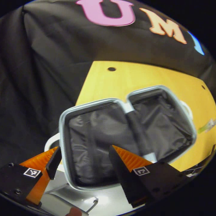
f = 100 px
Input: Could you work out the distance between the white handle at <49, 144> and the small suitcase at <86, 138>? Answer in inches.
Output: 4.7
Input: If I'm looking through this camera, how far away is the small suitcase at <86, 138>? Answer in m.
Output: 0.264
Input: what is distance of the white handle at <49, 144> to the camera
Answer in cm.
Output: 22.8
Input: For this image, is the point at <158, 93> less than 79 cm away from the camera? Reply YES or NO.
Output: YES
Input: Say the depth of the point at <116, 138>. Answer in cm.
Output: 26.4
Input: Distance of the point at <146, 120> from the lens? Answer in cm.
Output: 34.2
